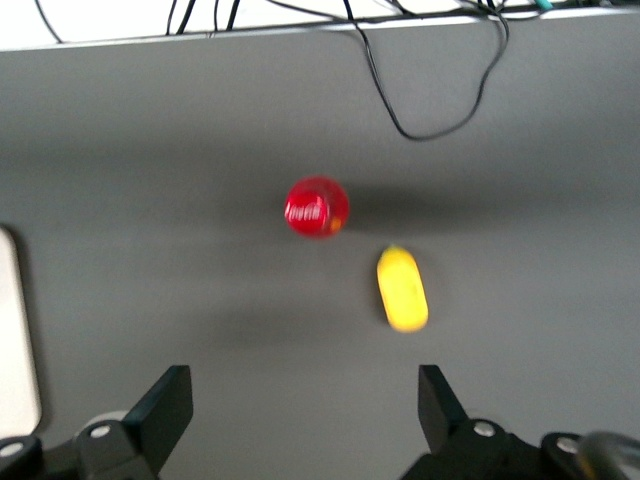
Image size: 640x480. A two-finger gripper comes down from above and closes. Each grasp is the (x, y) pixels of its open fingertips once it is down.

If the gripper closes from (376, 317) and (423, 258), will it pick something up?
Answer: Yes

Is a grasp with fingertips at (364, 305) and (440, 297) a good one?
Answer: Yes

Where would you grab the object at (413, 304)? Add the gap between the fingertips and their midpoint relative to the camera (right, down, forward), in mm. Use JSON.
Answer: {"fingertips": [[370, 294], [427, 279]], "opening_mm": 61, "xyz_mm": [77, 48, 399]}

